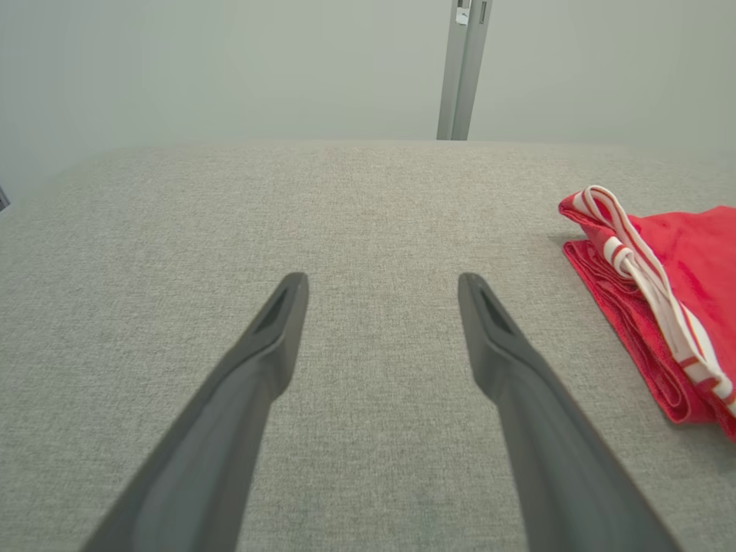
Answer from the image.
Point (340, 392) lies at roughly 191 millimeters from the camera.
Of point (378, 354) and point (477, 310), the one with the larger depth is point (378, 354).
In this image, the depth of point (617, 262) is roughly 217 millimeters.
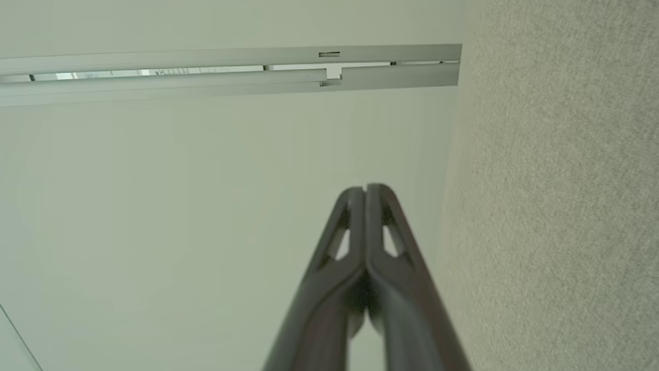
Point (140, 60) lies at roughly 730 millimeters from the camera.
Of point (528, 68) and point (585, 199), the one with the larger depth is point (528, 68).
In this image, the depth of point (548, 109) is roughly 241 millimeters.
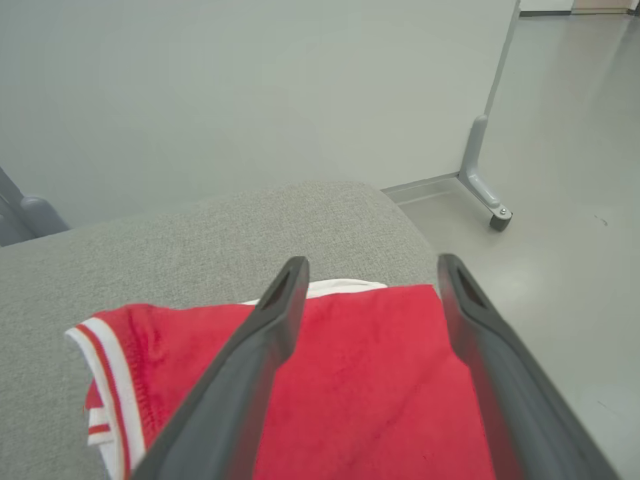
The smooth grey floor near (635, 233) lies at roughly 803 millimeters from the camera.
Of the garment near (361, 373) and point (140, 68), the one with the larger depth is point (140, 68).
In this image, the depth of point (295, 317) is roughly 93 millimeters.
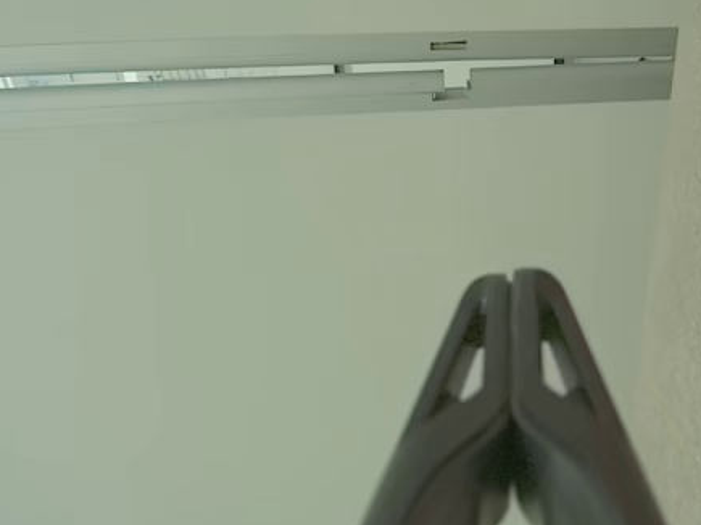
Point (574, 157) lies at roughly 779 millimeters from the camera.
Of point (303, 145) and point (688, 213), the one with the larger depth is point (303, 145).
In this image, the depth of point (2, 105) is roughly 773 millimeters.
